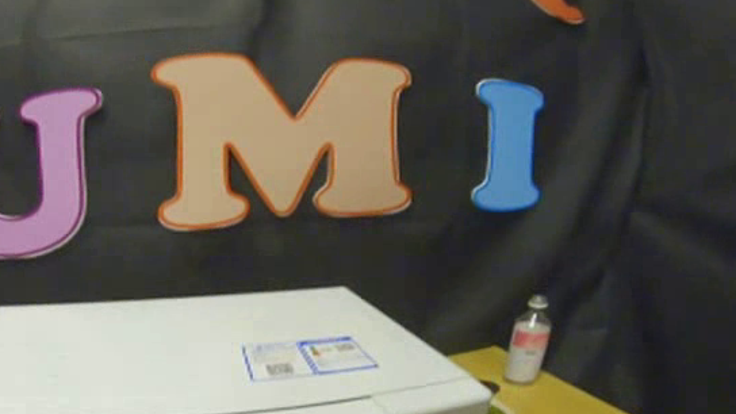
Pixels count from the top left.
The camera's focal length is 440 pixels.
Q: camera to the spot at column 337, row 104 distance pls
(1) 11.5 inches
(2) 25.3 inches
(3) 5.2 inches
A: (2)
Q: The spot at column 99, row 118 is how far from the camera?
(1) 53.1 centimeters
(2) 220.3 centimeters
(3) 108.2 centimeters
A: (1)
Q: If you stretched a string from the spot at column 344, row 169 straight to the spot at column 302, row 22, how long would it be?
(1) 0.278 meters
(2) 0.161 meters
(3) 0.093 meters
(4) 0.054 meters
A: (1)
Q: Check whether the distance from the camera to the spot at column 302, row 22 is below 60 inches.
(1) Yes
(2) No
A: (1)
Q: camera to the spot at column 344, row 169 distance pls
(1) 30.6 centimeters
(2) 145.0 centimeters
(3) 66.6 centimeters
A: (3)
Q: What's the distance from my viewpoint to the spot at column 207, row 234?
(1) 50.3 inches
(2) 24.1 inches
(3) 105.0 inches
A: (2)
